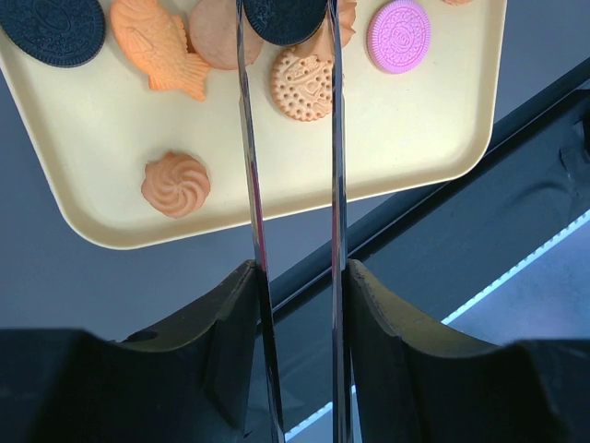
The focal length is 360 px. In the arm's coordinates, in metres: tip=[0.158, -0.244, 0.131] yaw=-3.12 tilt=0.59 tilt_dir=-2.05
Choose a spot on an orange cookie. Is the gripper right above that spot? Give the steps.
Orange cookie: at (300, 80)
Spot straight below the gripper: (252, 193)
Offset right in the picture ≈ 0.031 m
Offset up in the picture ≈ 0.073 m
Picture right, in the arm's axes = (cos(yaw), sin(yaw)) = (cos(-3.12), sin(-3.12)) = (-1.000, -0.022)
Picture up, in the arm's axes = (-sin(yaw), cos(yaw)) = (0.022, -1.000)
Move = offset right * picture right + offset up * picture up = 0.031 * (-1.000, -0.022) + 0.073 * (0.022, -1.000) = (-0.029, -0.074) m
Goal = tip + move = (0.158, -0.244) + (-0.029, -0.074) = (0.129, -0.318) m
Distance to move = sqrt((-0.029)^2 + (-0.074)^2) = 0.079 m
Lined up (within 0.02 m)? 0.079 >= 0.02, so no
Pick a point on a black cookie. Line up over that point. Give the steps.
Black cookie: at (283, 22)
Spot straight below the gripper: (252, 193)
Offset right in the picture ≈ 0.016 m
Offset up in the picture ≈ 0.103 m
Picture right, in the arm's axes = (cos(yaw), sin(yaw)) = (cos(-3.12), sin(-3.12)) = (-1.000, -0.022)
Picture up, in the arm's axes = (-sin(yaw), cos(yaw)) = (0.022, -1.000)
Move = offset right * picture right + offset up * picture up = 0.016 * (-1.000, -0.022) + 0.103 * (0.022, -1.000) = (-0.014, -0.103) m
Goal = tip + move = (0.158, -0.244) + (-0.014, -0.103) = (0.144, -0.347) m
Distance to move = sqrt((-0.014)^2 + (-0.103)^2) = 0.104 m
Lined up to begin with (within 0.02 m)? 0.104 >= 0.02, so no
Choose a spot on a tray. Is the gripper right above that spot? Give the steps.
Tray: at (418, 125)
Spot straight below the gripper: (252, 193)
Offset right in the picture ≈ 0.129 m
Offset up in the picture ≈ 0.042 m
Picture right, in the arm's axes = (cos(yaw), sin(yaw)) = (cos(-3.12), sin(-3.12)) = (-1.000, -0.022)
Picture up, in the arm's axes = (-sin(yaw), cos(yaw)) = (0.022, -1.000)
Move = offset right * picture right + offset up * picture up = 0.129 * (-1.000, -0.022) + 0.042 * (0.022, -1.000) = (-0.128, -0.045) m
Goal = tip + move = (0.158, -0.244) + (-0.128, -0.045) = (0.030, -0.289) m
Distance to move = sqrt((-0.128)^2 + (-0.045)^2) = 0.136 m
Lined up (within 0.02 m)? 0.136 >= 0.02, so no
